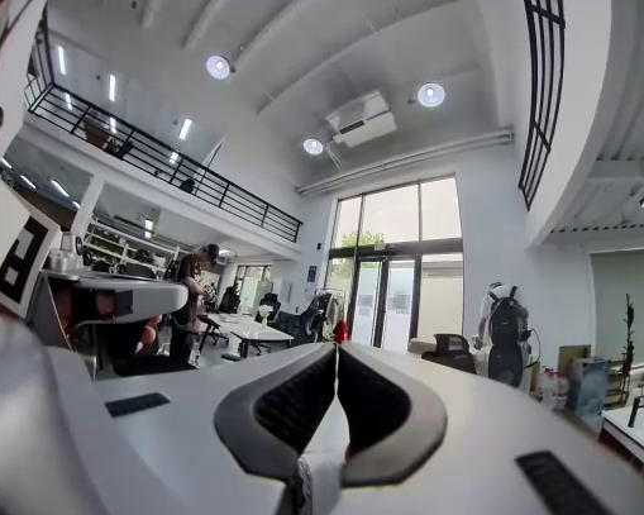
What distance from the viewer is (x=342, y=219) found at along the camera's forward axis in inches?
219.07

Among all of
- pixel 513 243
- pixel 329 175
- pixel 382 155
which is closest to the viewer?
pixel 513 243

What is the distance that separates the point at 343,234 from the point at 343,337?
108.40 inches

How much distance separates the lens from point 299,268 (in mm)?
5785

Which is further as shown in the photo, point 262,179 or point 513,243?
point 262,179

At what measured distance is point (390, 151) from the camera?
449.6 centimetres

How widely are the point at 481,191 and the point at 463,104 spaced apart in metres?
2.20

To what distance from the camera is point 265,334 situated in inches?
75.26

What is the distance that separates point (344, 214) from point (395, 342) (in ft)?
12.23

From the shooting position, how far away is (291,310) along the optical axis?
5529 millimetres

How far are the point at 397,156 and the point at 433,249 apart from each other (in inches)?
93.49

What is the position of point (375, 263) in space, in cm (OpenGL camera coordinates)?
(128.3, -15.9, -448.8)

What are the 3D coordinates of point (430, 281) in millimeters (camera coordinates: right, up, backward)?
(2227, -514, -3535)

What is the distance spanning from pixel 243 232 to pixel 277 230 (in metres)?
1.31

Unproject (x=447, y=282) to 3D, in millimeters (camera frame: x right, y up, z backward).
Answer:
(2476, -527, -3307)

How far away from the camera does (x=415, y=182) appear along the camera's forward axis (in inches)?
167.75

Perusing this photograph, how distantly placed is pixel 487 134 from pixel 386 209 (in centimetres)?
292.5

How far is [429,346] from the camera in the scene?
2800 millimetres

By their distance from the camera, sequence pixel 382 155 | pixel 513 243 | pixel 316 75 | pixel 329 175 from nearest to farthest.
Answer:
pixel 513 243
pixel 316 75
pixel 382 155
pixel 329 175

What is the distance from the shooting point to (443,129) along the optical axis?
3.58 metres

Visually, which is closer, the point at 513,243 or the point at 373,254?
the point at 513,243

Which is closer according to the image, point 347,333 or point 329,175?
point 347,333

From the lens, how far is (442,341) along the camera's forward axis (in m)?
1.16
